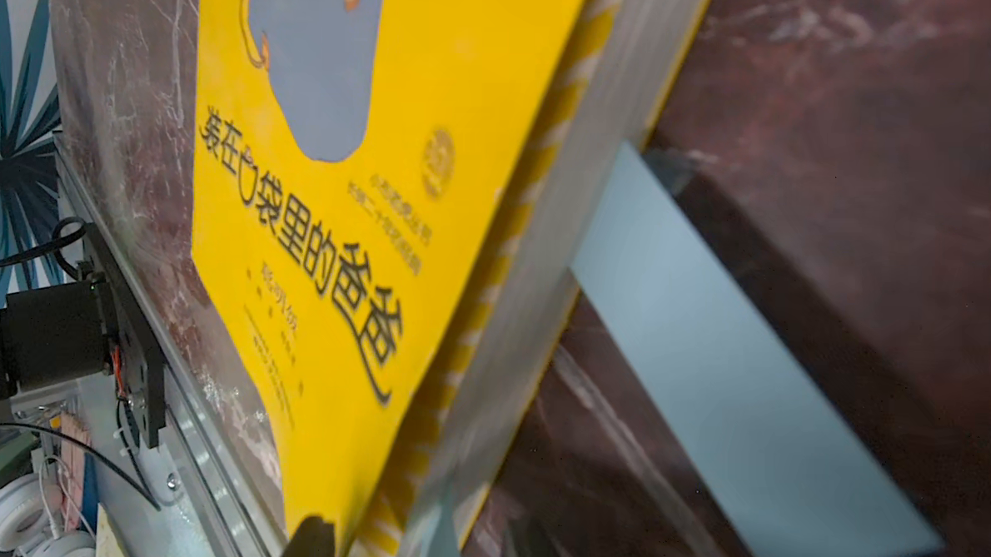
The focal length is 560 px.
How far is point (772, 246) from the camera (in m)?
0.07
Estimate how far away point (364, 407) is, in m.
0.10
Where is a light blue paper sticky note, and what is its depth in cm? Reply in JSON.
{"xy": [814, 505], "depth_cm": 6.3}
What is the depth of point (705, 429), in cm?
7.3
